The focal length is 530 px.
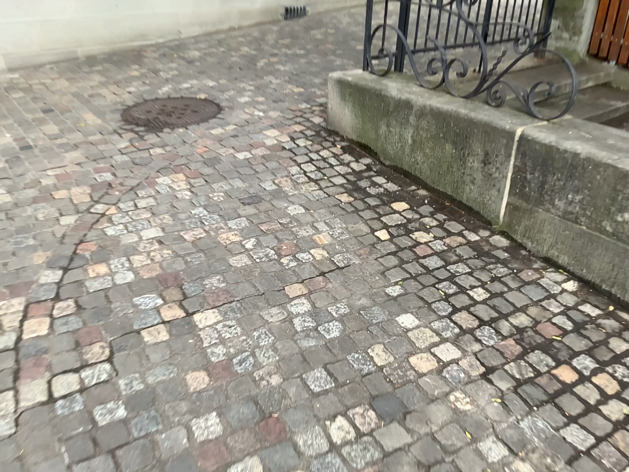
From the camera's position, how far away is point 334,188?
3.14 m

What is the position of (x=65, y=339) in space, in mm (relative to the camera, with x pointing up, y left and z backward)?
(-381, 917, -1958)

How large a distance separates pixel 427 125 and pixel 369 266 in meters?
1.01

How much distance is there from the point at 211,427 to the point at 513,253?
172cm

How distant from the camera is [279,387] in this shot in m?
1.82

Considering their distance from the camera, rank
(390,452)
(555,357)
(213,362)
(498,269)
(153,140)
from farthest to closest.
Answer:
1. (153,140)
2. (498,269)
3. (555,357)
4. (213,362)
5. (390,452)

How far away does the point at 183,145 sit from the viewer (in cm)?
361

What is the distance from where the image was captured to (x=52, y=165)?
128 inches

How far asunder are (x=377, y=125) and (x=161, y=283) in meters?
1.80

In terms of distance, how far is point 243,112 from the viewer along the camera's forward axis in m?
4.16

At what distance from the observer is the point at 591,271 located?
2.41 metres

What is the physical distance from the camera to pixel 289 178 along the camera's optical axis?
3234 millimetres

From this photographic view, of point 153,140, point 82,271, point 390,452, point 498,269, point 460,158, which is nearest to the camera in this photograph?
point 390,452

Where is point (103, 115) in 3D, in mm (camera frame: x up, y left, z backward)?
(921, 1617, -4071)

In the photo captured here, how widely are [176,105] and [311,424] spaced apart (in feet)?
10.8

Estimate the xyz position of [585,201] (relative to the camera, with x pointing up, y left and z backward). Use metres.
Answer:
(0.15, -1.19, -2.34)

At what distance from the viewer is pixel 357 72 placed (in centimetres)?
367

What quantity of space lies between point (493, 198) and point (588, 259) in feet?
1.85

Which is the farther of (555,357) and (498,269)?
(498,269)

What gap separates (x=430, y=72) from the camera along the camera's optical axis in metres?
4.29

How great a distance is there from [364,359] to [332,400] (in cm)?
23

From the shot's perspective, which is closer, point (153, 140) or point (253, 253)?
point (253, 253)

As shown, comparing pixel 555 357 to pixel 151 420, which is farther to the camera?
pixel 555 357
